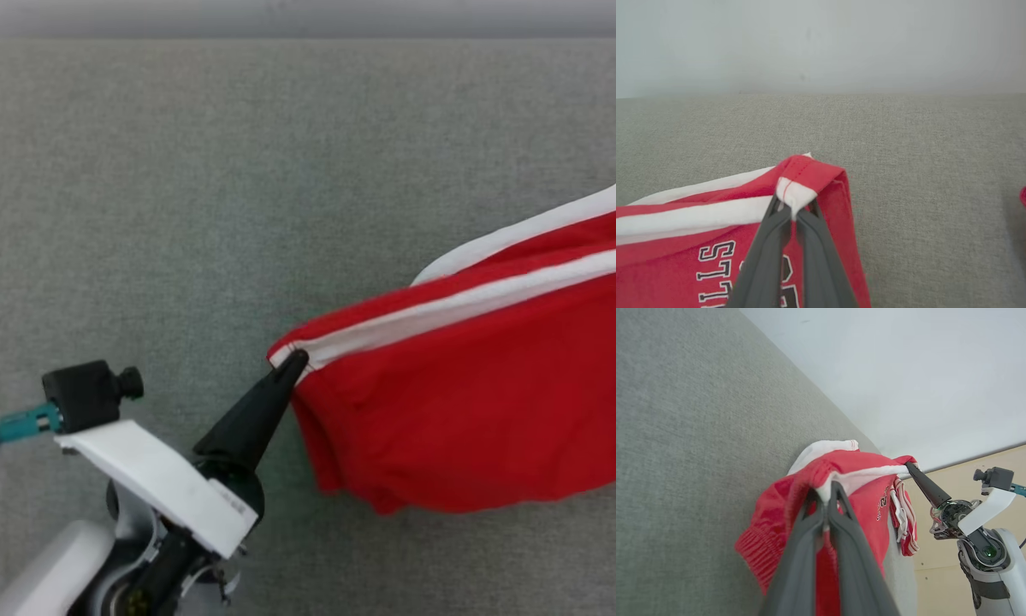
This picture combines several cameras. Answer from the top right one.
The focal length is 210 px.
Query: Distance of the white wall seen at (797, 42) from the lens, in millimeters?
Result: 399mm
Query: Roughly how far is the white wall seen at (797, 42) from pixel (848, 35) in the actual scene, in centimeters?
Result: 9.6cm
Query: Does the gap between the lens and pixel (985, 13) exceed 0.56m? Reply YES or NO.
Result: NO
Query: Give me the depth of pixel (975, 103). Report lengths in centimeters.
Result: 24.5cm
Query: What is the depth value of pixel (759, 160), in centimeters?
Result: 22.0cm
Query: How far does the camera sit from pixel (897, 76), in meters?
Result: 0.429m
